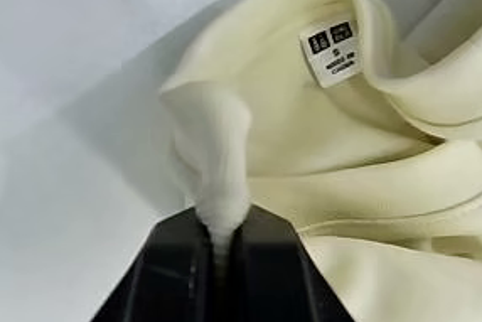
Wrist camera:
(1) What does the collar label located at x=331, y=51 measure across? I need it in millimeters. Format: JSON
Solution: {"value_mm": 14}
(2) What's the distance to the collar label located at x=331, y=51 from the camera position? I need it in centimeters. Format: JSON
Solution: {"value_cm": 13.4}
